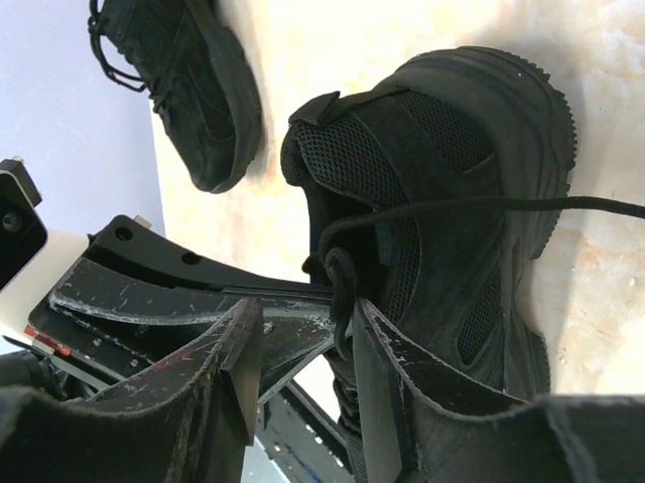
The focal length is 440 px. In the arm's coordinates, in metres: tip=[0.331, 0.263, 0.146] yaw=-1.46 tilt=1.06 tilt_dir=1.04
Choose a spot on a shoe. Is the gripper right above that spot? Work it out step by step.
Shoe: pixel (181, 49)
Going straight down, the gripper lands at: (389, 278)
Offset right in the picture ≈ -0.283 m
Offset up in the picture ≈ 0.108 m
Picture right, in the arm's axes = (cos(yaw), sin(yaw)) = (cos(-1.46), sin(-1.46)) = (0.111, -0.994)
Picture up, in the arm's axes = (-sin(yaw), cos(yaw)) = (0.994, 0.111)
Move = offset right × picture right + offset up × picture up = -0.283 × (0.111, -0.994) + 0.108 × (0.994, 0.111) = (0.076, 0.293) m
Target = tip + move = (0.331, 0.263) + (0.076, 0.293) = (0.407, 0.556) m
Length of the move = √(0.076² + 0.293²) = 0.303 m
Lined up (within 0.02 m)? 0.303 ≥ 0.02, so no
